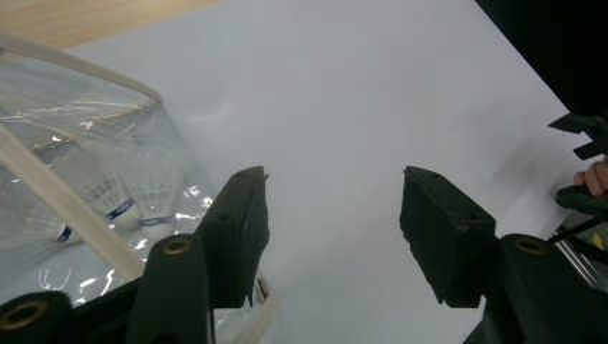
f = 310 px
1. How much distance separates the camera from the surface at column 86, row 268? Roughly is fine.
It's roughly 0.27 metres from the lens.
2. Based on this photo, what's the distance between the surface at column 165, row 48 and the surface at column 435, row 222? Roughly is fine.
Around 0.37 metres, point to point.
3. Which is farther from the spot the photo was taken from, the surface at column 354, row 101 or the surface at column 435, row 222?
the surface at column 354, row 101
4. Depth of the surface at column 187, row 294 from the viewer? Roughly is fine.
Looks like 0.05 metres.
5. How far is the surface at column 182, row 121 from me, looking through this camera? Roughly is fine.
Its depth is about 0.34 metres.
